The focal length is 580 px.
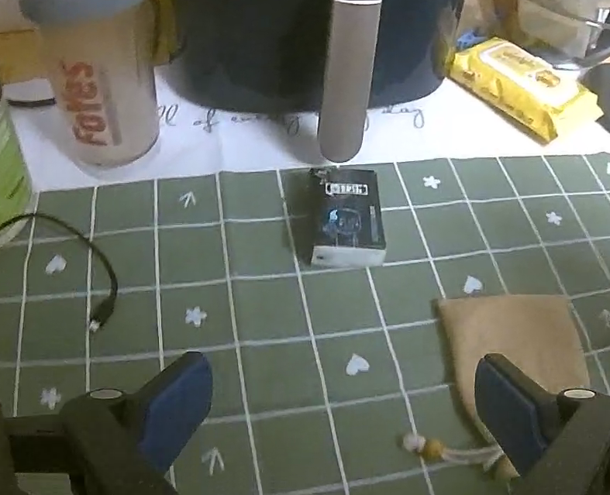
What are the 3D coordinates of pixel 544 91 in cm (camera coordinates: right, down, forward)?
(22.3, -14.7, 49.3)

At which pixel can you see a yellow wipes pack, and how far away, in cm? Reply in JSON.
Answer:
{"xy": [521, 88], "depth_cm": 49.5}

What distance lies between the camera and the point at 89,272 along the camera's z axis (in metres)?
0.38

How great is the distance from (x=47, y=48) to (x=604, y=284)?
43.7 cm

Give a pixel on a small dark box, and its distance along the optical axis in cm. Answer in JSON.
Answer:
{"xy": [346, 220], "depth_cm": 39.1}

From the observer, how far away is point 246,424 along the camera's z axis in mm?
327

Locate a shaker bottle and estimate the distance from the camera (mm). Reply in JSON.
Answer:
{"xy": [94, 42], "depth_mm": 328}

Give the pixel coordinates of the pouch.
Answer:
(513,344)

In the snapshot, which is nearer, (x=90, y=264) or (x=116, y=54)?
(x=116, y=54)

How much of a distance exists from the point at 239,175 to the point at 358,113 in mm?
106

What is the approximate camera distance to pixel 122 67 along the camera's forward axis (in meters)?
0.36

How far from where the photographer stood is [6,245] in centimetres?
38.6

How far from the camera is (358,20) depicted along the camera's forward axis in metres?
0.35

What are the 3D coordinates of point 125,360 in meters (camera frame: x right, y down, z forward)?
(-0.112, 0.071, 0.344)

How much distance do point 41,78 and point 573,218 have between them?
50.6 cm

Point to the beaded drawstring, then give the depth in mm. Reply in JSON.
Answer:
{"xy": [443, 452], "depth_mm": 318}

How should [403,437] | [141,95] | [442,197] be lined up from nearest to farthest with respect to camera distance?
[403,437] < [141,95] < [442,197]

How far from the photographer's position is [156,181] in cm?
43.5

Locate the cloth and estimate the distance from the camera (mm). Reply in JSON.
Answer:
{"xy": [273, 336], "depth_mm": 364}

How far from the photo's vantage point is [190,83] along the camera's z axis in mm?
476

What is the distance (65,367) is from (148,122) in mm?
190

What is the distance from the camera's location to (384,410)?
1.109 ft

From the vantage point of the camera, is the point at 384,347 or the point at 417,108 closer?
the point at 384,347
